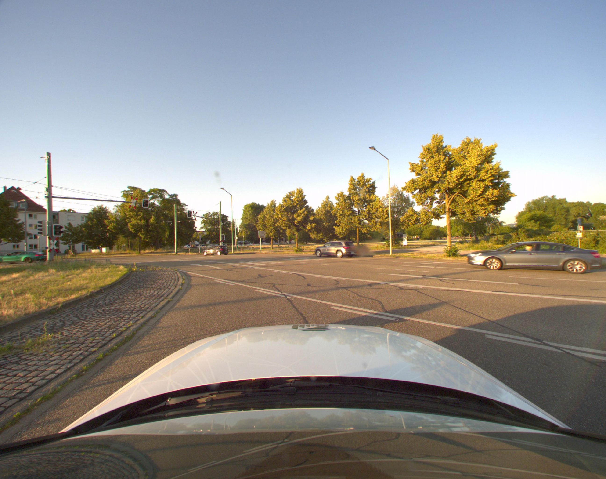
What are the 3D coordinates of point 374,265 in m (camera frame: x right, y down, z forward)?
(4.24, 1.69, 14.33)

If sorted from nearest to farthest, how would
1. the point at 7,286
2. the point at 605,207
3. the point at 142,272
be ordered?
the point at 7,286, the point at 142,272, the point at 605,207

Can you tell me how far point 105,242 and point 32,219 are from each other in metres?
36.9

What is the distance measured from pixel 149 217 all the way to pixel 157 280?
123 feet

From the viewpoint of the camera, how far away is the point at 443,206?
2023 centimetres

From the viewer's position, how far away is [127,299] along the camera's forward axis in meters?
5.88

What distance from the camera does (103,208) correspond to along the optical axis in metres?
47.2

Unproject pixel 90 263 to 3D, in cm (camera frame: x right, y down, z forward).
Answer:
(-1454, 171, 1523)

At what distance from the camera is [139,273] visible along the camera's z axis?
37.3 ft

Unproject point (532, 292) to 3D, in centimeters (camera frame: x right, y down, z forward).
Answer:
(646, 154, 651)

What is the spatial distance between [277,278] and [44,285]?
26.1 feet

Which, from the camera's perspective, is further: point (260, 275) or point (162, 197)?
point (162, 197)

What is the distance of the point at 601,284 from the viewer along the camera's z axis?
7433 mm

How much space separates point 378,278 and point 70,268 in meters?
16.5

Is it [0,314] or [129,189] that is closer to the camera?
[0,314]

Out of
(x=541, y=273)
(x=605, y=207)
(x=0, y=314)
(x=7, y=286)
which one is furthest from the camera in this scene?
(x=605, y=207)

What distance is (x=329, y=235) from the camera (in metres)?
38.2

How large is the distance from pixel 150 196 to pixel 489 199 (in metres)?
54.6

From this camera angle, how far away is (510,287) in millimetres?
7237

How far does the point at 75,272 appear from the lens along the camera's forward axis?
11.2 m

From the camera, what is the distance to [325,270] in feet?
39.9

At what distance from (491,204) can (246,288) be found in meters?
18.1

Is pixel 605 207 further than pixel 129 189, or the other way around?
pixel 605 207
